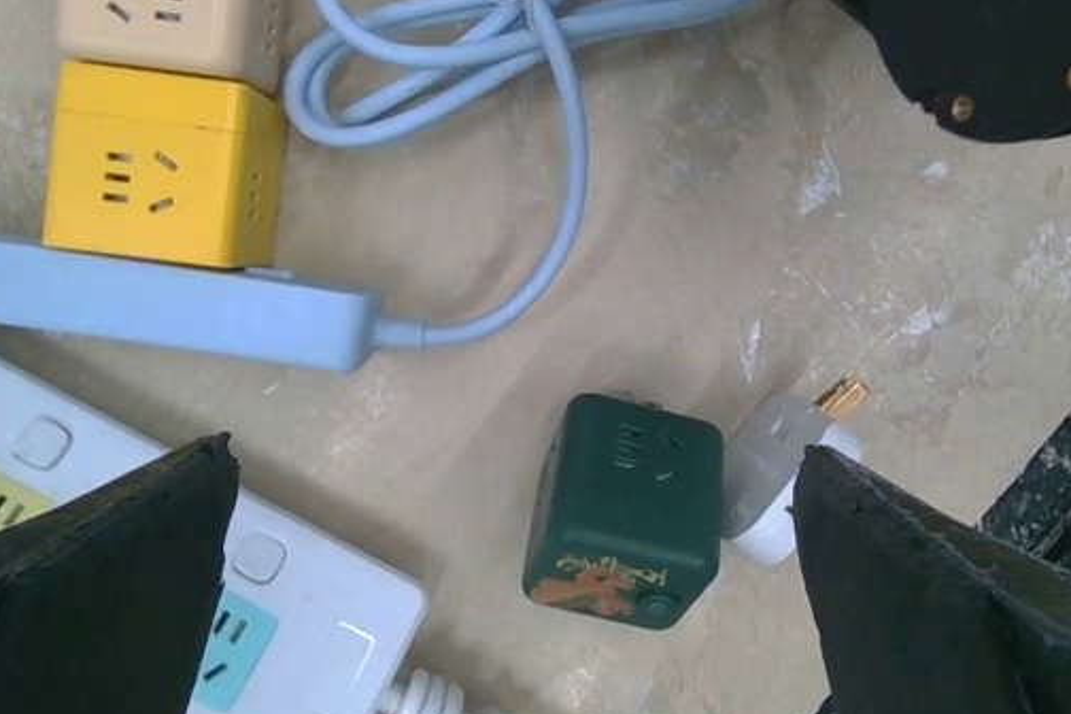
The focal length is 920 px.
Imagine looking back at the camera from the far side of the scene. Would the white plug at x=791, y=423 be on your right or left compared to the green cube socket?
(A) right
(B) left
(B) left
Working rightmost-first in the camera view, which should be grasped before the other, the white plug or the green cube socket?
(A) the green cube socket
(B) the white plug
(B) the white plug
